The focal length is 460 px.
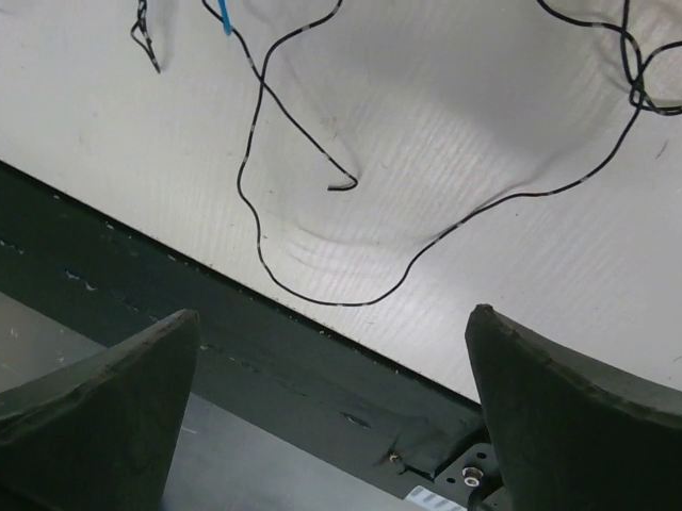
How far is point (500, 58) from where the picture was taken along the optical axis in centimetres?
17.3

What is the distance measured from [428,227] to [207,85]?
12.4cm

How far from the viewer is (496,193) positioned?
203 mm

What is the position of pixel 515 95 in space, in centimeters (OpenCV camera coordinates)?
(6.7, -6.3, 17.9)

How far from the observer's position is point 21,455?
0.064 m

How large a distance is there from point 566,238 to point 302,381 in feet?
0.640

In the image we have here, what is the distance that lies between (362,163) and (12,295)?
1.071 feet

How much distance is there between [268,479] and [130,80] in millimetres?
347

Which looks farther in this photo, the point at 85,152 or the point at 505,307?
the point at 85,152

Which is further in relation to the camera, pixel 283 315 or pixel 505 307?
pixel 283 315

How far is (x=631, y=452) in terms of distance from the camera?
0.068m

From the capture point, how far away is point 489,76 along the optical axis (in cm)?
17.7

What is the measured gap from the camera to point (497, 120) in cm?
18.6

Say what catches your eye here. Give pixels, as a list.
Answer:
- black rail [205,308]
- loose black cable [341,188]

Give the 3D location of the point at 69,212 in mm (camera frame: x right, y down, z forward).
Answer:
(-175, -28, 290)

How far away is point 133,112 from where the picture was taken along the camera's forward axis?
0.233m

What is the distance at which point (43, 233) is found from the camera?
31.0 centimetres

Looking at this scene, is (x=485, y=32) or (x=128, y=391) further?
(x=485, y=32)
